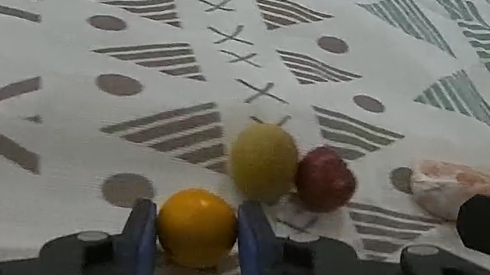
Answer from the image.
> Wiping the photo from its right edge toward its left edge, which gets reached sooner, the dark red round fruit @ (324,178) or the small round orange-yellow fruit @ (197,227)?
The dark red round fruit
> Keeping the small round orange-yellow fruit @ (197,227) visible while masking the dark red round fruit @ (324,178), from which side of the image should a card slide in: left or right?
Right
